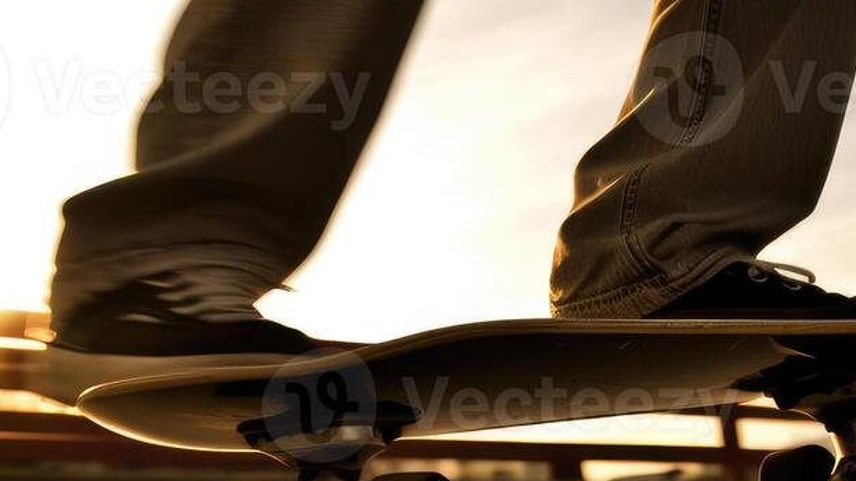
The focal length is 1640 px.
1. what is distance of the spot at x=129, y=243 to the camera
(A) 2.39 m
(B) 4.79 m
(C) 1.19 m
C
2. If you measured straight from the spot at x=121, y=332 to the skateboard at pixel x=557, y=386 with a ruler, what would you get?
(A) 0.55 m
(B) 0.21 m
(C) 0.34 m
C
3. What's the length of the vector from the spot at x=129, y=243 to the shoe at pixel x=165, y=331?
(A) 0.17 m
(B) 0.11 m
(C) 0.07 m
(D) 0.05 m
C
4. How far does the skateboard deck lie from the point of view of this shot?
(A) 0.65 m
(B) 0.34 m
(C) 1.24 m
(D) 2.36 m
C
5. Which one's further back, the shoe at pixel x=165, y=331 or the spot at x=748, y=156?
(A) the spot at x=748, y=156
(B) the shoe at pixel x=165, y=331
A
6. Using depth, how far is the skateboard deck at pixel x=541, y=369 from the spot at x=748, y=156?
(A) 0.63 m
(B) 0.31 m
B
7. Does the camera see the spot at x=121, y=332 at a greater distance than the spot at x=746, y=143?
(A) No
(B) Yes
A
